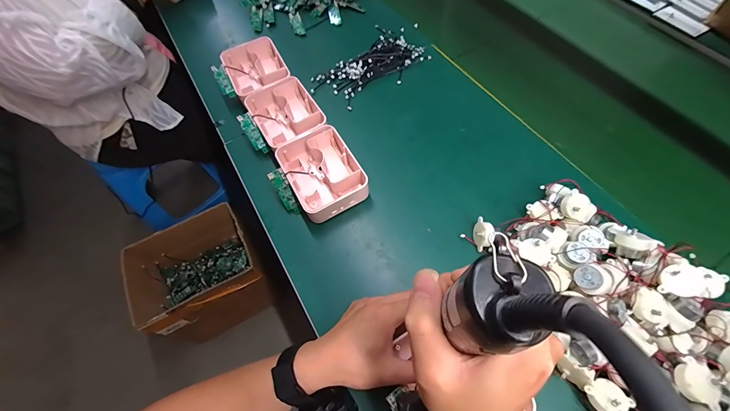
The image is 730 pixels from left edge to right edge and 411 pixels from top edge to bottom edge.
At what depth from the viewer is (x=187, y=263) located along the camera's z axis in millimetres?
1036

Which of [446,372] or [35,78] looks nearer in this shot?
[446,372]

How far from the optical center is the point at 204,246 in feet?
3.432

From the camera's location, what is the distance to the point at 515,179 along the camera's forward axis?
0.470 metres

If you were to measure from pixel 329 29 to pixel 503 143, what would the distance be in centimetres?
43.9

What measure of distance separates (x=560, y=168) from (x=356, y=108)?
0.338m

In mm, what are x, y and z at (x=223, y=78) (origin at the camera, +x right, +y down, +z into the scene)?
(-251, -226, 552)

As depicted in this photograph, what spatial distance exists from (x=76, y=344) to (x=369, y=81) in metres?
1.257

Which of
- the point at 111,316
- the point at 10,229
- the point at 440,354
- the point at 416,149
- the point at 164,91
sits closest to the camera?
the point at 440,354

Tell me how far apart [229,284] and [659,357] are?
0.849m

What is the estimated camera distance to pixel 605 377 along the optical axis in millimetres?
323

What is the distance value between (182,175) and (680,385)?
4.788 ft

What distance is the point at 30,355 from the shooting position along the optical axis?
1026 mm

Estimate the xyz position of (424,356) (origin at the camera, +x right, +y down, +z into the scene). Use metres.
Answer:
(0.033, 0.082, 0.170)

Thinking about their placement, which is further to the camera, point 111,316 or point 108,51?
point 111,316

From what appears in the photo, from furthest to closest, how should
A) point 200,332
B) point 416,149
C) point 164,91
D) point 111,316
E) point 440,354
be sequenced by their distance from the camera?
point 111,316 → point 200,332 → point 164,91 → point 416,149 → point 440,354

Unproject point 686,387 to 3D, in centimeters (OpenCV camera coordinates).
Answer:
(29.5, 16.7, 28.5)

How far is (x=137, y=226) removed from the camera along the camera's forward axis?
4.744ft

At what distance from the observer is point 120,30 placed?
0.599 metres

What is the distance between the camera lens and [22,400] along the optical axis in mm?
949

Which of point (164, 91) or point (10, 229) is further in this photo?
point (10, 229)

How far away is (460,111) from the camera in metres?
0.525

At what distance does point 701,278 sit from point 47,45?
3.294ft
